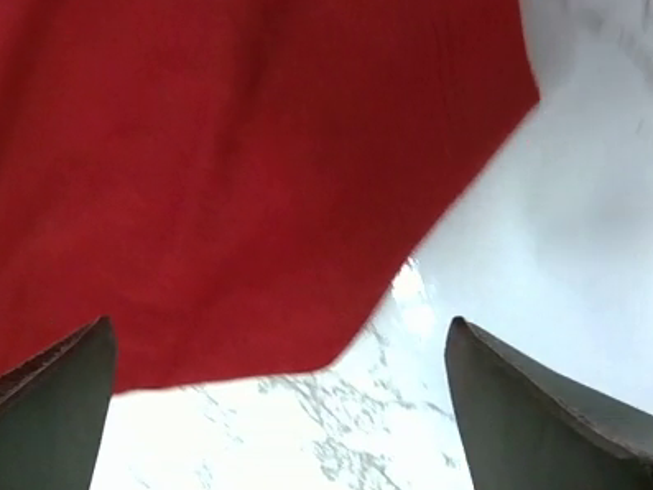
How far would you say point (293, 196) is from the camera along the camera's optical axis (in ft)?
0.630

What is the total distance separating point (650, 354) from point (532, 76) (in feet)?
0.269

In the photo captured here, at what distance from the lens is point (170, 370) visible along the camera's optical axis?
0.798ft

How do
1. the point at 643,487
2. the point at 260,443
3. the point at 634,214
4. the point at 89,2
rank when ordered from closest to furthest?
1. the point at 643,487
2. the point at 634,214
3. the point at 89,2
4. the point at 260,443

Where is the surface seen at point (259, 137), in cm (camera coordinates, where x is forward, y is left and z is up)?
(18.6, 2.0, 3.1)

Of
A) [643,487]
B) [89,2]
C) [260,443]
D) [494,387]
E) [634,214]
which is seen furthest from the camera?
[260,443]

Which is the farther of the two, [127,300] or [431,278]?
[127,300]

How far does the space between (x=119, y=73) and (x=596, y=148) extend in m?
0.137

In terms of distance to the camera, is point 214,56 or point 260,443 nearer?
point 214,56

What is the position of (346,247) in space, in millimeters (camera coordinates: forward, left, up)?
(194, -6, -1)

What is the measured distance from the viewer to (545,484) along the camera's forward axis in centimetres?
9.3

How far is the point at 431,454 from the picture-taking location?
21.9cm

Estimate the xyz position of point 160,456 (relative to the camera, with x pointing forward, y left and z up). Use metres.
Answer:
(0.271, 0.071, -0.091)

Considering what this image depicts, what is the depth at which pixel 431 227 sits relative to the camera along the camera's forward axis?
0.184 m

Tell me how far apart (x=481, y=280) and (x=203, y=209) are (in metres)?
0.088

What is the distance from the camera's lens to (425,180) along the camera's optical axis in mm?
178

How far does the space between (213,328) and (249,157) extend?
0.068 meters

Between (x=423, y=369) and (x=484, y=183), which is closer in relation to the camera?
(x=484, y=183)

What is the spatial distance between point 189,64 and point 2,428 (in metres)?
0.125

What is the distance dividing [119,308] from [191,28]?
0.361 ft

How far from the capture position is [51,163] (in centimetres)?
21.9

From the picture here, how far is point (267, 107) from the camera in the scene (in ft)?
0.598

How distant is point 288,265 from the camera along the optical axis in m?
0.203
